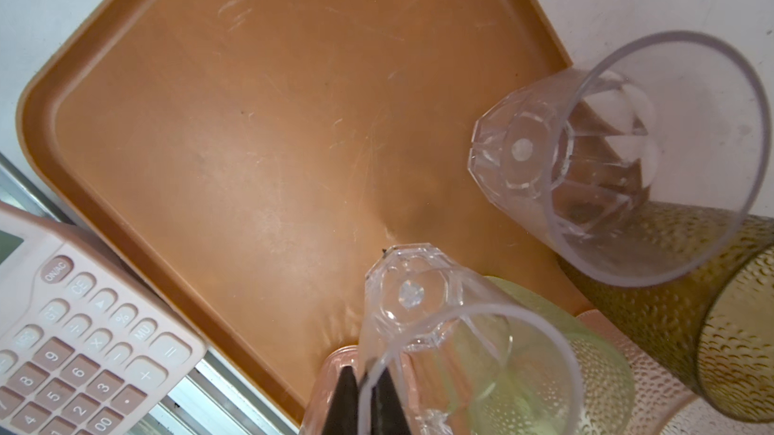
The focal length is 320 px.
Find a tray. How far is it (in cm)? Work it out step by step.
Position in the image: (247, 119)
Edge pixels: (93, 228), (558, 47)
Span in pixels = sqrt((558 - 93)**2 + (228 - 47)**2) = 499 px
True span ~ 29.3 cm
Depth = focal length * true span / span in pixels = 320 * 29.3 / 499 = 18.8 cm
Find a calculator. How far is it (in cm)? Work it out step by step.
Position in the image: (59, 350)
Edge pixels: (0, 425), (91, 237)
Span in pixels = sqrt((91 - 0)**2 + (425 - 237)**2) = 209 px
True span ~ 12.5 cm
Depth = focal length * true span / span in pixels = 320 * 12.5 / 209 = 19.1 cm
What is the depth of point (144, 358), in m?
0.201
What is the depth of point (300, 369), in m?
0.224
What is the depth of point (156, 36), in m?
0.175
